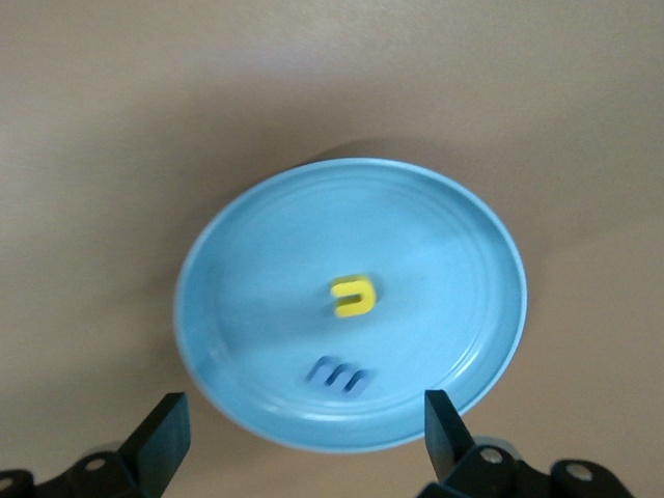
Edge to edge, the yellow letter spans 2.4 centimeters.
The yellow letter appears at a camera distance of 24.1 centimeters.
